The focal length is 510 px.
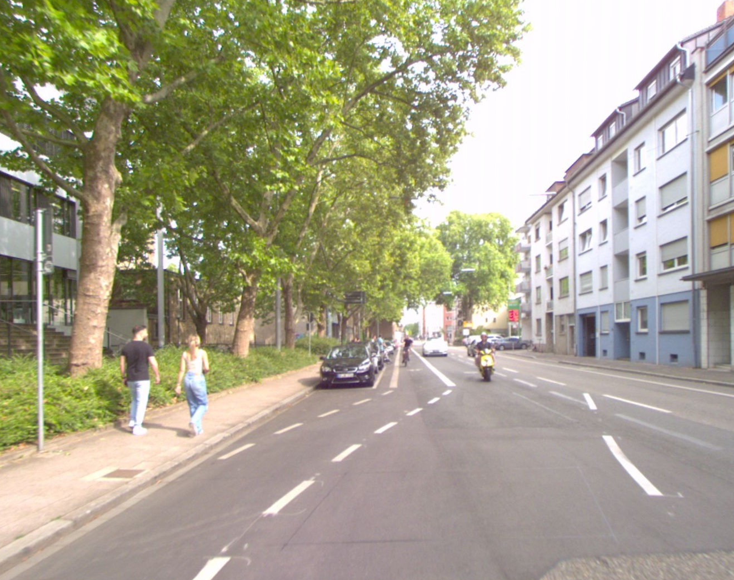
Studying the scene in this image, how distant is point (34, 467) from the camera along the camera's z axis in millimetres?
6728

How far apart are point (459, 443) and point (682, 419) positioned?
4.81 meters

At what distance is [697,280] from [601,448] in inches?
611

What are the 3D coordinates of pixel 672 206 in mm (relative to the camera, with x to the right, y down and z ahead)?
(14459, -3848, 23309)

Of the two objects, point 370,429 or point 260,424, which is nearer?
point 370,429

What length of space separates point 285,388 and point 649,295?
18672 mm

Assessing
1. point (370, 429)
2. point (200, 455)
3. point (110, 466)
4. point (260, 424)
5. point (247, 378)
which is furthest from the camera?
point (247, 378)

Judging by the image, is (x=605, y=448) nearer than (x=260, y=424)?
Yes

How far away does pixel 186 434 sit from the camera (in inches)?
308

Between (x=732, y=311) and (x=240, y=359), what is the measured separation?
59.2 feet

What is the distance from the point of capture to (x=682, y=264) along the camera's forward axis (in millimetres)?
21819

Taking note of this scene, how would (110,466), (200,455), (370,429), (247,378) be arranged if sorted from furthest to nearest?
(247,378) > (370,429) > (200,455) > (110,466)

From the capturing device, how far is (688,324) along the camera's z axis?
21052 mm

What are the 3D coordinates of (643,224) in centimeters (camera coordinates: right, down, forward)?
(1415, -327, 2517)

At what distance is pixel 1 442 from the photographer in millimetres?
6493

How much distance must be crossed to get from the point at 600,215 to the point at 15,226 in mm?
31283

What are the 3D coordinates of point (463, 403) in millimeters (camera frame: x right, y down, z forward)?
(2494, 2876, 12412)

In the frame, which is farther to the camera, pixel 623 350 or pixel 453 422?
pixel 623 350

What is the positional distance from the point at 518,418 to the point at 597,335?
24095mm

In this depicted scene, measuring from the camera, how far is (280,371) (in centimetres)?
2086

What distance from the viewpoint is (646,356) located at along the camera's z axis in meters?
24.5

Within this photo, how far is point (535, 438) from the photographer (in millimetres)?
7779

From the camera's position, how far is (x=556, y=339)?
39.6 m
